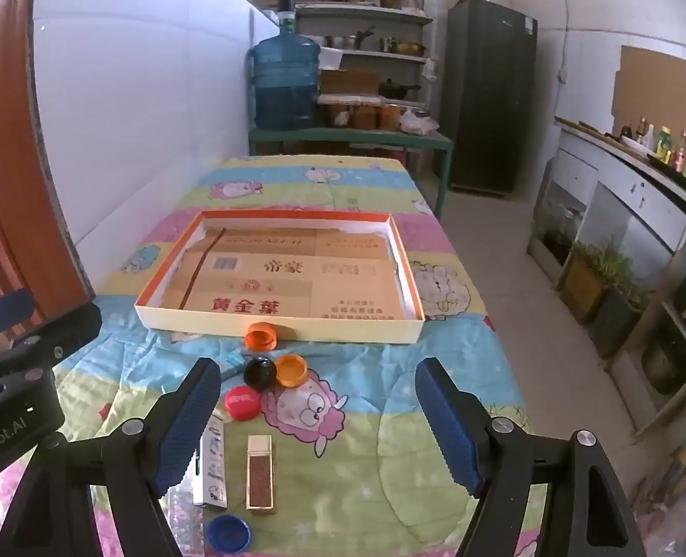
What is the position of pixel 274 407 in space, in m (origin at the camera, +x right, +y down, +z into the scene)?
(-0.056, 0.108, 0.242)

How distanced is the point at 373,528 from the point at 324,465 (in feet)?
0.208

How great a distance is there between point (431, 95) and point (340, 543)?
7.805 feet

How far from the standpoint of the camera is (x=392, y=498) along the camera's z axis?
0.184 metres

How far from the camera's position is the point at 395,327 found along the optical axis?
0.292m

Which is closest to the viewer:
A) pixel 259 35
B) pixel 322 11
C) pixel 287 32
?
pixel 287 32

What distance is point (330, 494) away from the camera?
0.186m

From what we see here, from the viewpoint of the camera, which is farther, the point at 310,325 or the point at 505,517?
the point at 310,325

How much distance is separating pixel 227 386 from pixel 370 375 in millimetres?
129

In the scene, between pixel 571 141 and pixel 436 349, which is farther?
pixel 571 141

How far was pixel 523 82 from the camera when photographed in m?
1.605

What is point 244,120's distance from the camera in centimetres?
99.2

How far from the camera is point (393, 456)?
21.3 cm

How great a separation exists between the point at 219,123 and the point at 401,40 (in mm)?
1946

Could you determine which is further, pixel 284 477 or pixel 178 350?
pixel 178 350

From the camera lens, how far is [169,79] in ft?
1.463

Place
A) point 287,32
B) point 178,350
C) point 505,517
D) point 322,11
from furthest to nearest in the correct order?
point 322,11
point 287,32
point 178,350
point 505,517

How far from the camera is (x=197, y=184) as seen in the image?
0.660 metres

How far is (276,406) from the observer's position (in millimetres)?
243

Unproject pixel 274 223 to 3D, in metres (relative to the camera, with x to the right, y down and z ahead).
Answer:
(-0.104, -0.085, 0.467)

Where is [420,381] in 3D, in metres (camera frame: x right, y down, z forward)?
(0.028, 0.037, 0.108)

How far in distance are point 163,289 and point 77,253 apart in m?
0.132

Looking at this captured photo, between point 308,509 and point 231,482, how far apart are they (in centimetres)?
5.9
